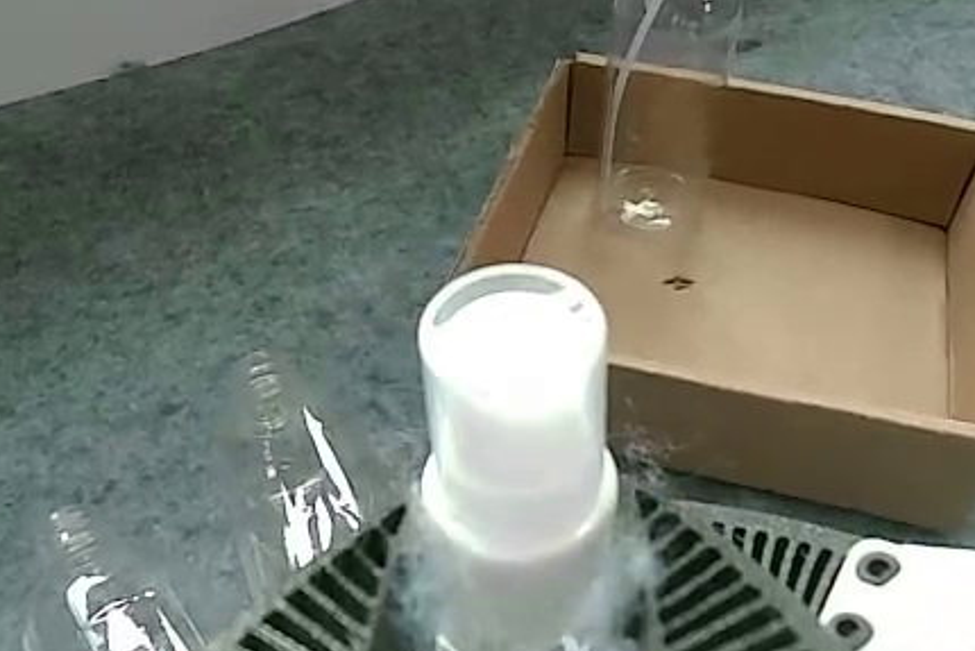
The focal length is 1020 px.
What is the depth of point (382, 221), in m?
0.377
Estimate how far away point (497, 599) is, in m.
0.113
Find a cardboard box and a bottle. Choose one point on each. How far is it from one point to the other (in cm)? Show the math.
Cardboard box: at (808, 336), depth ~ 34.1 cm
Bottle: at (676, 1), depth ~ 31.3 cm
Gap in the image plane ~ 11.2 cm
Depth gap = 34.1 - 31.3 = 2.8 cm
Straight-line distance = sqrt(gap in the image plane**2 + depth gap**2) = sqrt(11.2**2 + 2.8**2) = 11.5 cm
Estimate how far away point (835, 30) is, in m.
0.479
